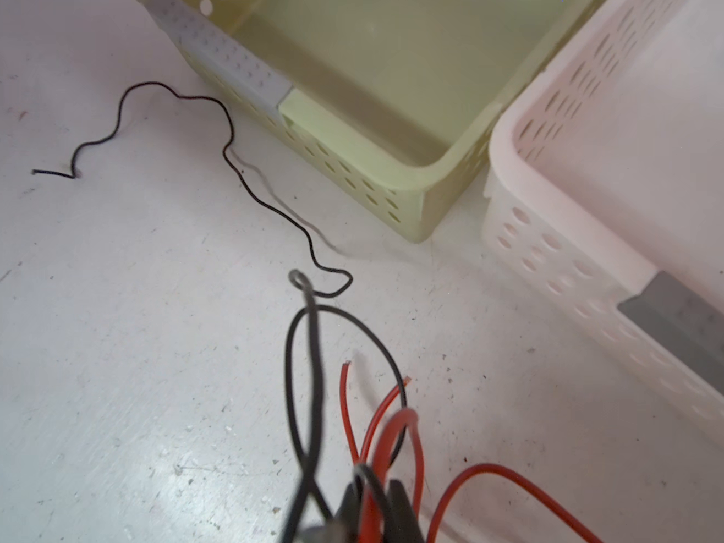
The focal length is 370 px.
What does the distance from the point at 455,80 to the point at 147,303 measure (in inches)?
8.63

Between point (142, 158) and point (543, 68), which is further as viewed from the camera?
point (142, 158)

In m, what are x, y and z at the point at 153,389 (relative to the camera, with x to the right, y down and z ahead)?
(-0.114, 0.061, 0.202)

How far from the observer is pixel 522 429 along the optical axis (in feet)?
0.56

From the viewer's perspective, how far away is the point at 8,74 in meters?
0.28

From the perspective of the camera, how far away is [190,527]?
180mm

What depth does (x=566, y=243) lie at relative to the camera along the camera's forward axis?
0.374 feet

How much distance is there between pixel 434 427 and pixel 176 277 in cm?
16.5

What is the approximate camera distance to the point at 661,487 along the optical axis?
0.16 metres

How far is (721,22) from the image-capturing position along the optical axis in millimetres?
215

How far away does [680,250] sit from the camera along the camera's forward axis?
0.603ft

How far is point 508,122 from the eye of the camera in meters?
0.12

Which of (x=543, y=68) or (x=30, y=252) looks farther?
(x=30, y=252)

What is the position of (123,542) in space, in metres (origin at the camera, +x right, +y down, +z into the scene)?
(-0.119, 0.128, 0.182)

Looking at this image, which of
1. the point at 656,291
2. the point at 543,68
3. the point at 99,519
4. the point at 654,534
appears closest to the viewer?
the point at 656,291

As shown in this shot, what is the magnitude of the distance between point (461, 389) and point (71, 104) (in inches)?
12.25

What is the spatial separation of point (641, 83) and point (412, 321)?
182 mm

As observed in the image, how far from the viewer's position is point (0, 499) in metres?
0.20

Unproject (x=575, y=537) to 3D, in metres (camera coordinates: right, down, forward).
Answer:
(0.096, 0.111, 0.157)

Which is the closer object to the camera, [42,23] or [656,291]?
[656,291]

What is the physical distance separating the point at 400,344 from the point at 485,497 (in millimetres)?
78

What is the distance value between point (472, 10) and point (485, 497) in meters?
0.26

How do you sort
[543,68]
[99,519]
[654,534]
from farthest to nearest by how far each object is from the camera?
[99,519] > [654,534] > [543,68]
